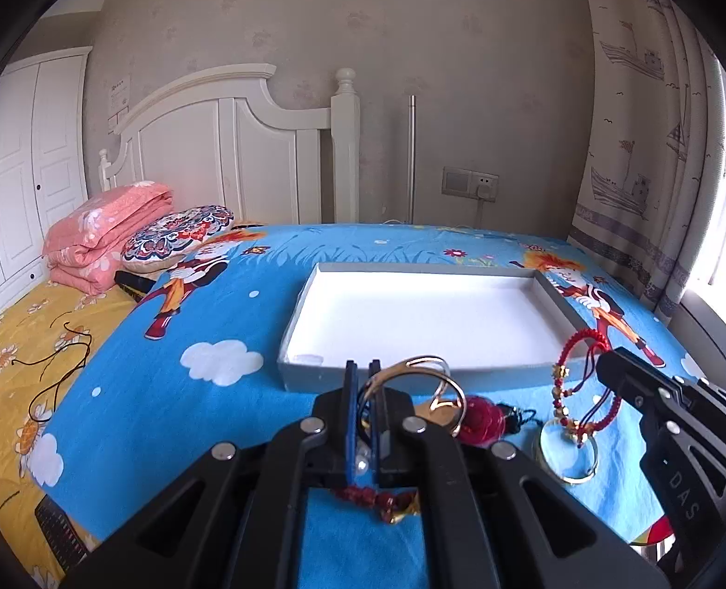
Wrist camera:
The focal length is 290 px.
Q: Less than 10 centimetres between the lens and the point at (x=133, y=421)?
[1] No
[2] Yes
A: 1
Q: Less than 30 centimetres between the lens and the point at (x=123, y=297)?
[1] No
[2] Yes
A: 1
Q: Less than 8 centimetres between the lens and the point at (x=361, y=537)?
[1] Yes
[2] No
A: 2
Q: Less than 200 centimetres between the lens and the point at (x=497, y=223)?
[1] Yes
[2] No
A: 1
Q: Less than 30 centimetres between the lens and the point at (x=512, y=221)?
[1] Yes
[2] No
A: 2
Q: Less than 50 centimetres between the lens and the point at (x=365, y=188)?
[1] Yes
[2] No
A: 2
